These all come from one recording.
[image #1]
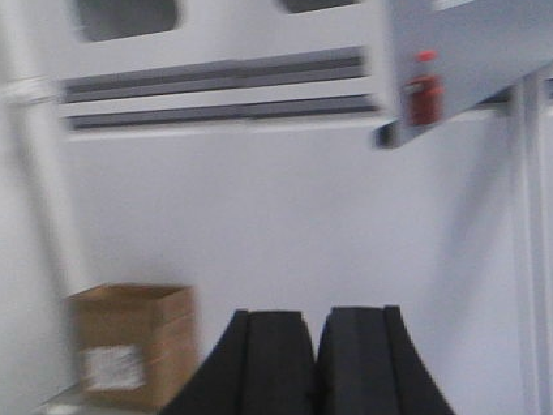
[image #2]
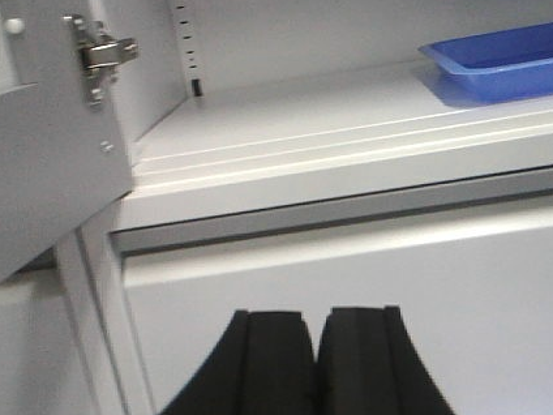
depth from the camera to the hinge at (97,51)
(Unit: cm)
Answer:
46.2 cm
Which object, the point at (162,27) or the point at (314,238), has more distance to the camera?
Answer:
the point at (162,27)
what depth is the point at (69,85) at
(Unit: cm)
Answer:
42.8 cm
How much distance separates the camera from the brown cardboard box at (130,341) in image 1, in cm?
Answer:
123.3 cm
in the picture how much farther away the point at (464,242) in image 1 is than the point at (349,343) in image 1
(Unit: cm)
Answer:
86.5 cm
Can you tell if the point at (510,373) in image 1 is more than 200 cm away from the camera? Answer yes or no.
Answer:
no
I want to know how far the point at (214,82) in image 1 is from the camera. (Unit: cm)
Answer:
114.4 cm
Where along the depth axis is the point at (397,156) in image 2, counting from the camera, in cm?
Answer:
46.7 cm
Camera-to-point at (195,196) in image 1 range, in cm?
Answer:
121.0 cm
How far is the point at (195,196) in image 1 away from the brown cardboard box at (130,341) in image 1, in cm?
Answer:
29.6 cm
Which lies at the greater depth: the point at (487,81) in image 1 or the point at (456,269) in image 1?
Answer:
the point at (456,269) in image 1
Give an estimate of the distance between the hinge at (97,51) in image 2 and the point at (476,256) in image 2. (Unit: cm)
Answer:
31.5 cm
